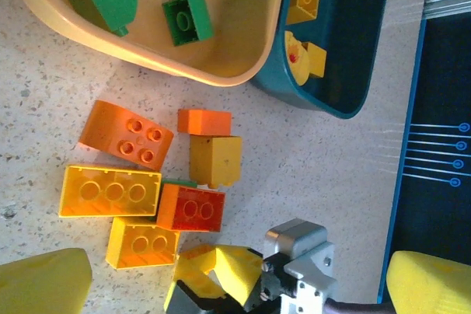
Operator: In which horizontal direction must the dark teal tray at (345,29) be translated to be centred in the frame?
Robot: Left.
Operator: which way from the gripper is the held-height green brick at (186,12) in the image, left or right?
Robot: Left.
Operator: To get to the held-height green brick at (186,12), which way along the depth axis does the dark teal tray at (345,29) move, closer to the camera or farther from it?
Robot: Closer.
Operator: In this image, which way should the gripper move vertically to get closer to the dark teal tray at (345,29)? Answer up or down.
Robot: Up.
